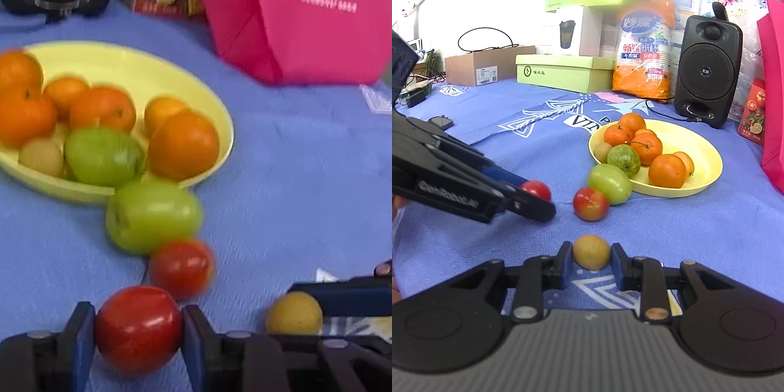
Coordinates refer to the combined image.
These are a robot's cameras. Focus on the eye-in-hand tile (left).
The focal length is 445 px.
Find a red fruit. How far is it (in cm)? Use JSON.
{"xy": [138, 329], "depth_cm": 13.2}
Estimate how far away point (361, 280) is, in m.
0.17
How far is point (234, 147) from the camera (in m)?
0.32
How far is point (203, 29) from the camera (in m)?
0.48
